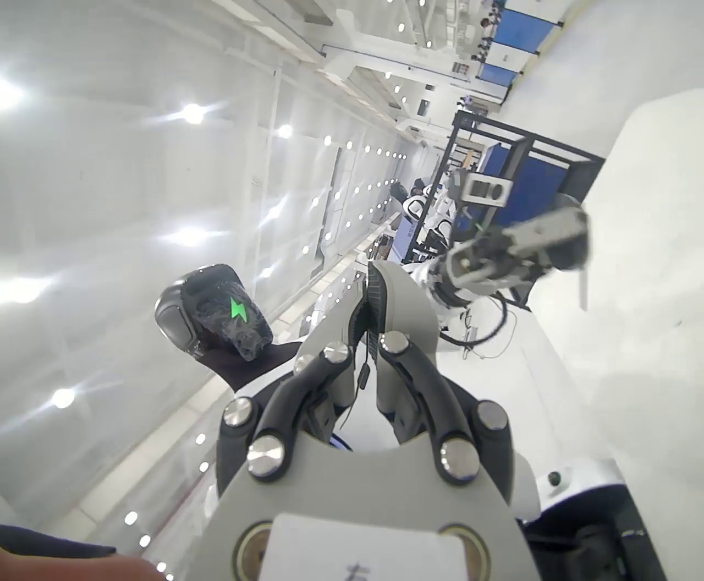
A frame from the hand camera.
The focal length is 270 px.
> Pixel (191, 144) from pixel (596, 442), distance in metres?
5.97 m.
> For this image, determine the depth of pixel (596, 442). Report lengths in metres.
1.16 m.
> Say the depth of pixel (545, 153). Report lengths in metres.
1.42 m.
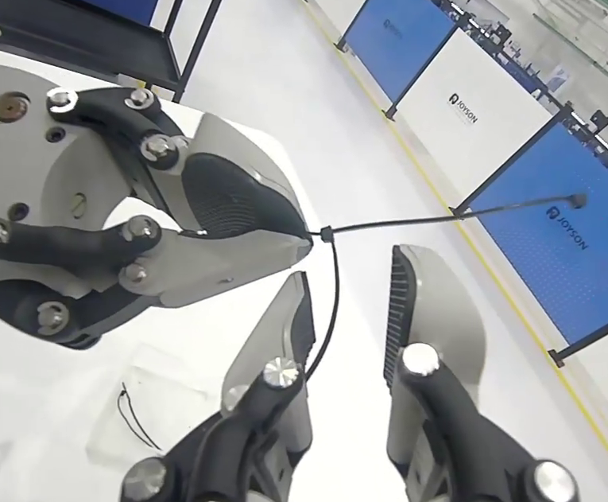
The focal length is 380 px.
> Pixel (43, 52) from pixel (563, 373), distance in metres?
3.26 m.
> For this image, determine the depth of pixel (43, 52). Report lengths in metres.
1.14 m.
> Say the depth of pixel (382, 455). Report lengths in metres.
0.48 m.
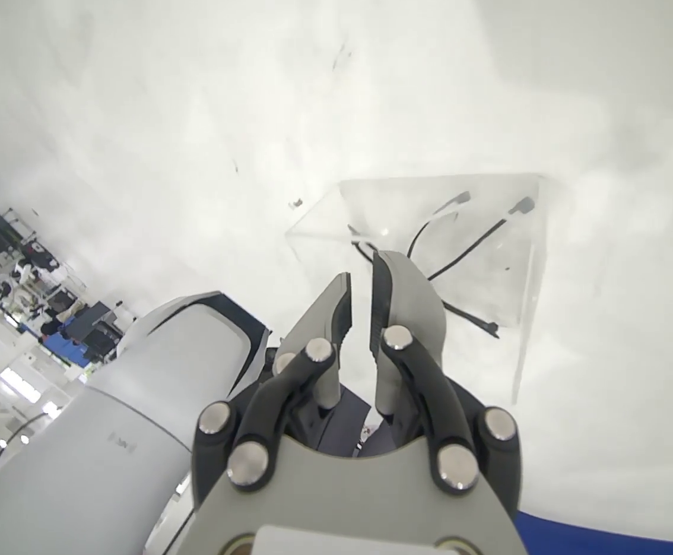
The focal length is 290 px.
> Pixel (395, 224) from pixel (295, 422), distance in metres?
0.10 m.
> For this image, determine the depth of pixel (621, 389). Report lengths in metres.
0.14 m.
> Say the depth of pixel (545, 103). Report lengths in metres.
0.08 m.
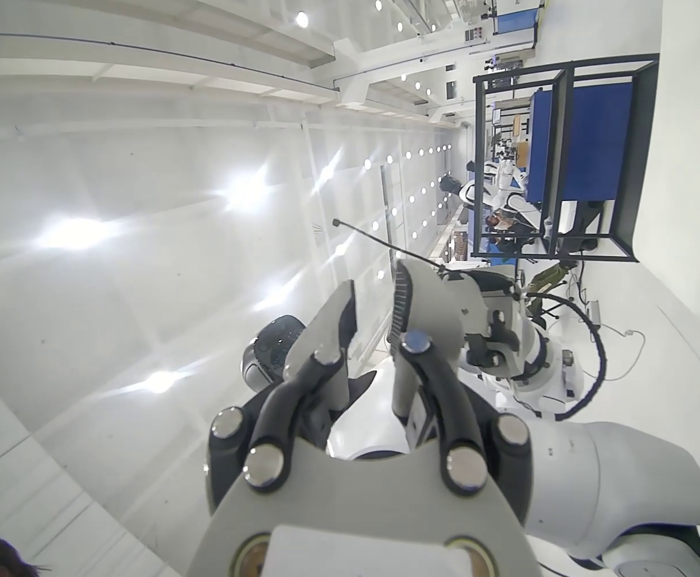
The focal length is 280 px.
> Pixel (391, 152) from pixel (155, 340), distance in metres?
7.69 m.
> For this image, determine the depth of pixel (594, 475). Report lengths in metres.
0.40 m.
> Say the depth of pixel (76, 238). Report lengths in metres.
3.50 m.
